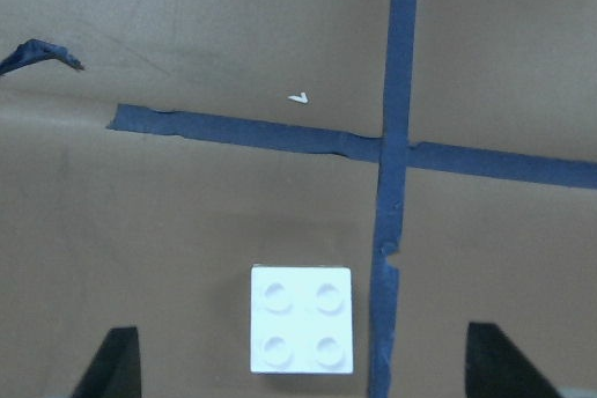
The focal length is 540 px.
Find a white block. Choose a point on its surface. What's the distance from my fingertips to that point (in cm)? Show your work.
Where the fingertips would meet: at (299, 338), depth ≈ 16.0 cm
White block: at (300, 306), depth ≈ 16.7 cm
Forward = object depth - fingertip depth = 16.7 - 16.0 = 0.7 cm
Right of the fingertips ≈ 0.1 cm
Down from the fingertips ≈ -0.7 cm
Total distance = √(forward² + right² + down²) = √(0.7² + 0.1² + (-0.7)²) = 1.0 cm
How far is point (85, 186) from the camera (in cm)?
19.5
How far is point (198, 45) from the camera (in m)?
0.20
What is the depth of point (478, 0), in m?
0.21
